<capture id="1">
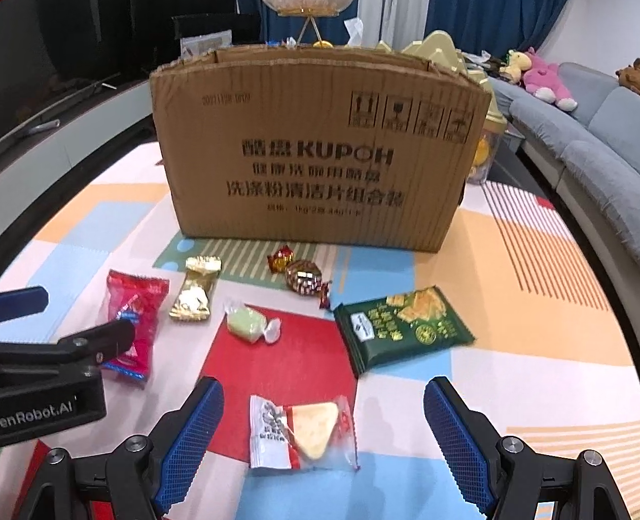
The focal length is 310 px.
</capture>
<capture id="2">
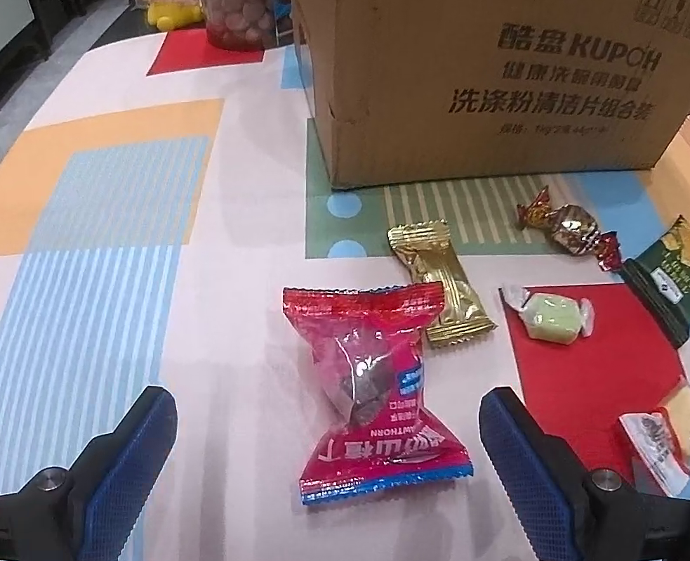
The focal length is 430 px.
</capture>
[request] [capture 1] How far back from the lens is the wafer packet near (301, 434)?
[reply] 14.2 centimeters
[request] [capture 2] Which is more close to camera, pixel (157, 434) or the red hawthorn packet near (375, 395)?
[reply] pixel (157, 434)
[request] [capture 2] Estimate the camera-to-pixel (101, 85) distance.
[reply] 28.6 centimeters
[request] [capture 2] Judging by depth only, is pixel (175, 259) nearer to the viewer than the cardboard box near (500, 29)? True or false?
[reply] false
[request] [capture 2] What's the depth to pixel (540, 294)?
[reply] 17.3 centimeters
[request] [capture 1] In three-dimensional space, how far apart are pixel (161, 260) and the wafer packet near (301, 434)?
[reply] 19.0 centimeters
